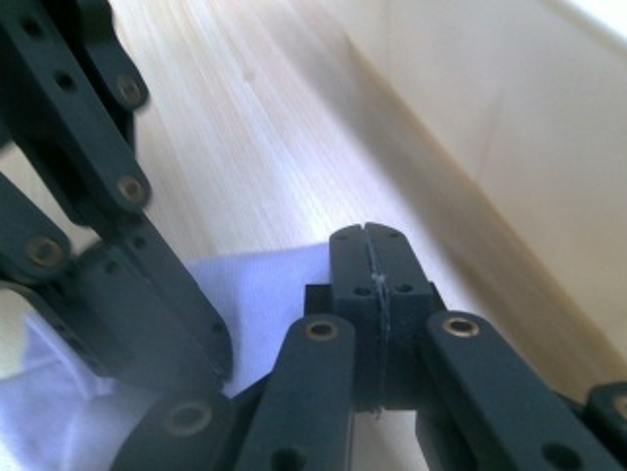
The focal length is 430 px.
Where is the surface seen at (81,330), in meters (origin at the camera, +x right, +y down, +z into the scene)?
(-0.045, 0.019, 0.085)

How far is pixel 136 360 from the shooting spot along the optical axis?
8.8 centimetres

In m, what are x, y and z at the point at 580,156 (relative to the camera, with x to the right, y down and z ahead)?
(0.059, -0.017, 0.091)

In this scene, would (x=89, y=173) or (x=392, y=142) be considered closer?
(x=89, y=173)

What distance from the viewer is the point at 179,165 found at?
0.552ft

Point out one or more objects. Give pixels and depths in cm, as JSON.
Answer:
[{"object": "tray wall", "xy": [580, 148], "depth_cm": 9.0}, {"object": "cloth", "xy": [267, 285], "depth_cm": 10.1}]

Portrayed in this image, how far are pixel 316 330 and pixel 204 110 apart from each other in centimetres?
14.3

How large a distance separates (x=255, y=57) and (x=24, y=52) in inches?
5.18

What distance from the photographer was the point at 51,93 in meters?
0.08

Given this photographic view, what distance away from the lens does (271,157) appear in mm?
166

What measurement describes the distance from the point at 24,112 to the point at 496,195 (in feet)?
0.41

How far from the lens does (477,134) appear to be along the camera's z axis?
126 millimetres

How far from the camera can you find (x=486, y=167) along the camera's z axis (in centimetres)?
13.0

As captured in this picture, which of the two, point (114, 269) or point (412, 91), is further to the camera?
point (412, 91)

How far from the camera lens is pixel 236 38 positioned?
0.21 meters

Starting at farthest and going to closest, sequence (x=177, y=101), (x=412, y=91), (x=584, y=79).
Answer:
1. (x=177, y=101)
2. (x=412, y=91)
3. (x=584, y=79)

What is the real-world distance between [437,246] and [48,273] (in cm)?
10.8

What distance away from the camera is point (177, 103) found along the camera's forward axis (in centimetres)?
18.7
